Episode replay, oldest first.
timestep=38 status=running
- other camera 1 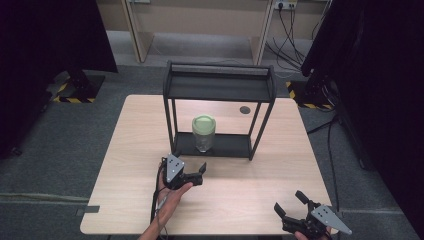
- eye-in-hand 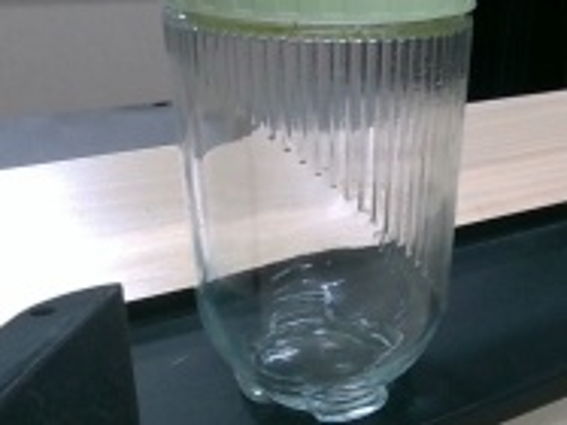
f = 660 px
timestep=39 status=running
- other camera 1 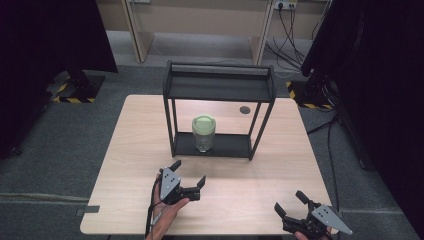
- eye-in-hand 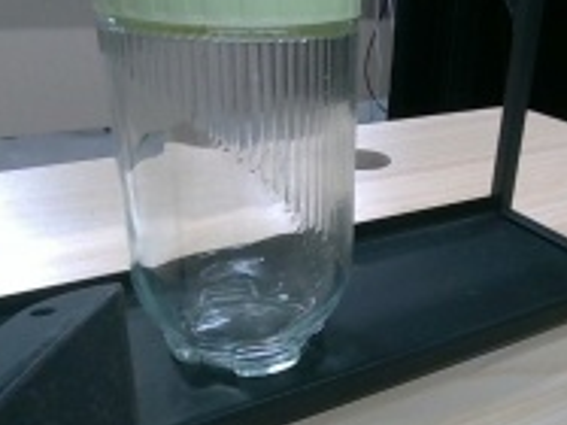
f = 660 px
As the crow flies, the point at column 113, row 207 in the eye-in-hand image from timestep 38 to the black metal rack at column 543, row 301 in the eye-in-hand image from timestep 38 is 248 millimeters.
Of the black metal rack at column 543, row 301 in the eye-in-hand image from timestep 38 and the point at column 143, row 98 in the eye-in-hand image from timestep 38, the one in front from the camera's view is the black metal rack at column 543, row 301 in the eye-in-hand image from timestep 38.
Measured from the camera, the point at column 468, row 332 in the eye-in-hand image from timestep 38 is 244 millimeters away.
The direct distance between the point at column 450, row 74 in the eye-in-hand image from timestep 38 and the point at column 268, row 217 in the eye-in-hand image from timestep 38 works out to 56 millimeters.
